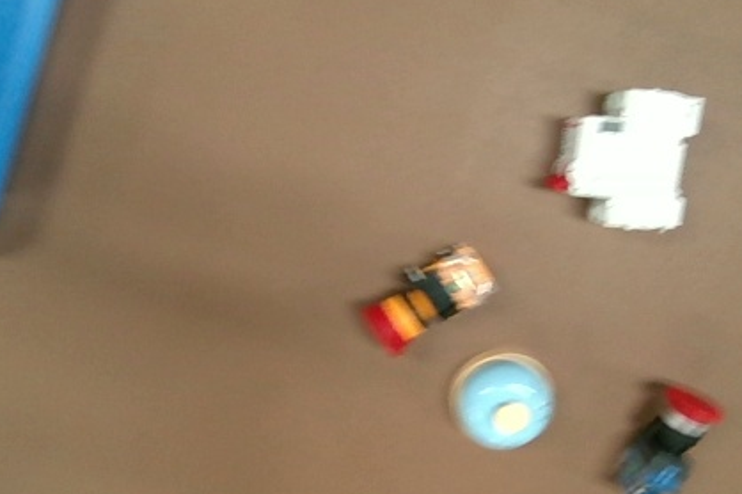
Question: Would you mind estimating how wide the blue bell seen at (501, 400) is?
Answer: 66 millimetres

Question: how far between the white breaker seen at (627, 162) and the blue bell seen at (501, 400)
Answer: 158 millimetres

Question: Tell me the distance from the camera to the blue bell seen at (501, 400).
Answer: 427 millimetres

